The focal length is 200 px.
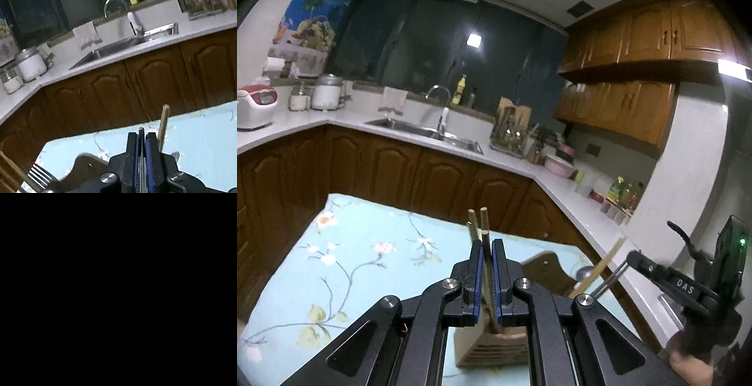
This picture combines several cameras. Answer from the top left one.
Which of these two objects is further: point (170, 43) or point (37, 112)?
point (37, 112)

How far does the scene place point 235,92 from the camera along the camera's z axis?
1115 mm

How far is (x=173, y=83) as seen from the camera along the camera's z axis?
119.6 cm

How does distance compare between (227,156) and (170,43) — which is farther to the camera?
(170,43)

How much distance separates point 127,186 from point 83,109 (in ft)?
4.693

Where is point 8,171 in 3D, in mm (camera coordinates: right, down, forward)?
(-690, 462, 1042)

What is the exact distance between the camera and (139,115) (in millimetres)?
1376

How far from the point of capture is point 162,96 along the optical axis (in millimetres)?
1258

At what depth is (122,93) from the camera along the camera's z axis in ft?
4.346

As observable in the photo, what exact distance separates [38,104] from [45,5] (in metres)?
1.151

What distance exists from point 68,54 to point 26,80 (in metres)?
0.486

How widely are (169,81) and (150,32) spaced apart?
0.509 meters

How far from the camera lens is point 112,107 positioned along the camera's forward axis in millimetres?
1399

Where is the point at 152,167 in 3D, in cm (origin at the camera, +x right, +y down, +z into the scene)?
(1.5, 3.2, 8.6)

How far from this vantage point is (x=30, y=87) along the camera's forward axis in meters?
1.524

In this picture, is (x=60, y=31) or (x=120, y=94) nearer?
(x=120, y=94)

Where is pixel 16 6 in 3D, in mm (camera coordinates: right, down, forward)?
(-1238, -1031, 1989)

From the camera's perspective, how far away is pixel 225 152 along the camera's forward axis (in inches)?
13.18

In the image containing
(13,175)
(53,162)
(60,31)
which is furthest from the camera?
(60,31)

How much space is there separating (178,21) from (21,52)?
1430 millimetres

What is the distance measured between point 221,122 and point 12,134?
1.202m

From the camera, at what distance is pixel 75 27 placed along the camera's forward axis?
1.925 metres

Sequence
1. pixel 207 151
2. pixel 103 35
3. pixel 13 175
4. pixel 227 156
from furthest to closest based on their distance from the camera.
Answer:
pixel 103 35, pixel 13 175, pixel 207 151, pixel 227 156
